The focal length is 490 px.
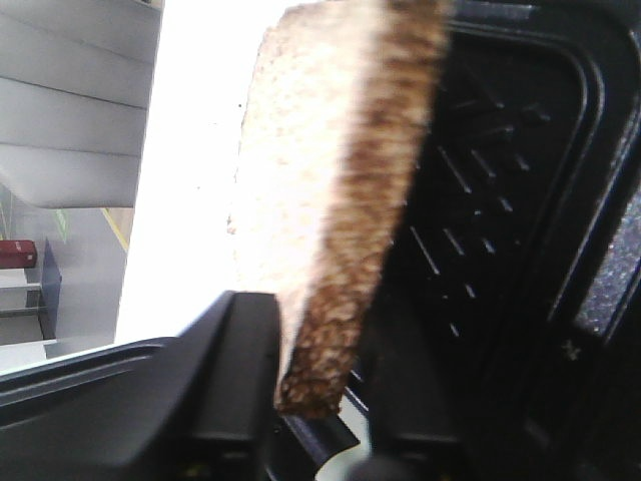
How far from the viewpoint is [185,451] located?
72 mm

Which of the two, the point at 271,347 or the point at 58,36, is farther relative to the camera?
the point at 58,36

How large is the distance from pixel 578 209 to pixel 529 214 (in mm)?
12

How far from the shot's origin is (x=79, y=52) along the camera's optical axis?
1046mm

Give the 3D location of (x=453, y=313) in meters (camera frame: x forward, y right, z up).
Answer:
(0.143, 0.038, -0.028)

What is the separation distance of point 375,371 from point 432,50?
0.199 feet

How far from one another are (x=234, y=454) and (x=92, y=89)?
1200 mm

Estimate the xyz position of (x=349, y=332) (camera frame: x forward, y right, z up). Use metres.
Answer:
(0.107, 0.006, -0.025)

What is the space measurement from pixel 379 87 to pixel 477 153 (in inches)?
2.14

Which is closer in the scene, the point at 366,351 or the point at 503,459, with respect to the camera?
the point at 503,459

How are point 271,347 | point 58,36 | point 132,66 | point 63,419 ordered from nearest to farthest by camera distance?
1. point 63,419
2. point 271,347
3. point 58,36
4. point 132,66

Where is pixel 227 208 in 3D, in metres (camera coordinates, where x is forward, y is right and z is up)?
(0.371, -0.071, 0.007)

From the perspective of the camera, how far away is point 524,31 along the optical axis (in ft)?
0.410

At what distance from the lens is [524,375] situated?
12.5cm

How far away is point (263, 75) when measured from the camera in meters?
0.189

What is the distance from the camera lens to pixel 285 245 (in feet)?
0.401

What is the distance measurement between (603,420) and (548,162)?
6.0 cm

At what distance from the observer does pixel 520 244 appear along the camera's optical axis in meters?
0.127

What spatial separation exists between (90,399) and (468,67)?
123 millimetres

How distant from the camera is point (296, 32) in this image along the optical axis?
0.143 meters

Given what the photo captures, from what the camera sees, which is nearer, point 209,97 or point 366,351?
point 366,351

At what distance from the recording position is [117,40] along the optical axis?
103.6 cm

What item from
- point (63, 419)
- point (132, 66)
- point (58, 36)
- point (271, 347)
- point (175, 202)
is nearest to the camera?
point (63, 419)
